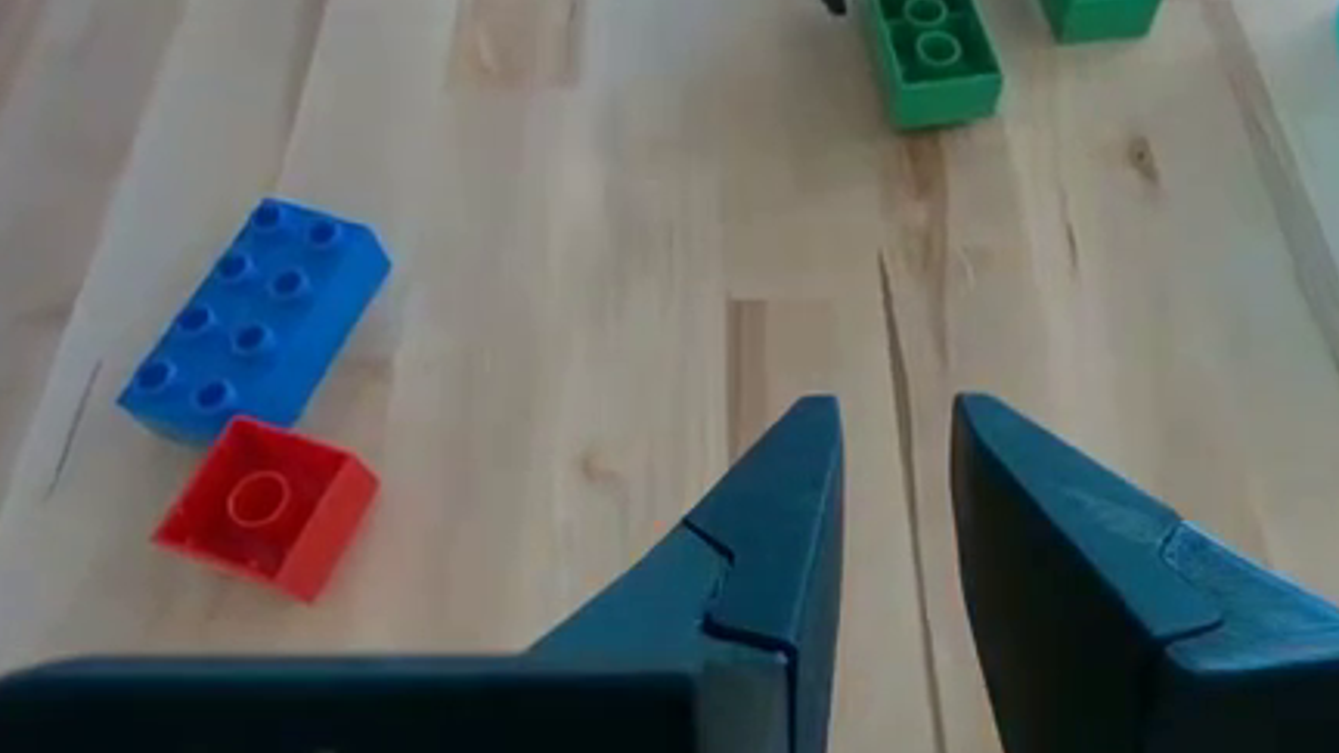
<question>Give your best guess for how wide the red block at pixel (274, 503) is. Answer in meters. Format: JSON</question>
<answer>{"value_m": 0.036}</answer>
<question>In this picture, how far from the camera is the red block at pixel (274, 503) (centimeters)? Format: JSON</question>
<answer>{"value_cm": 22.8}</answer>
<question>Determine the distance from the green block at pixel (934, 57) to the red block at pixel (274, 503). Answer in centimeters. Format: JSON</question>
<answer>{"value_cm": 21.3}</answer>
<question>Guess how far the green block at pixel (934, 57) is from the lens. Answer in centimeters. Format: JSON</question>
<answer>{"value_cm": 30.7}</answer>
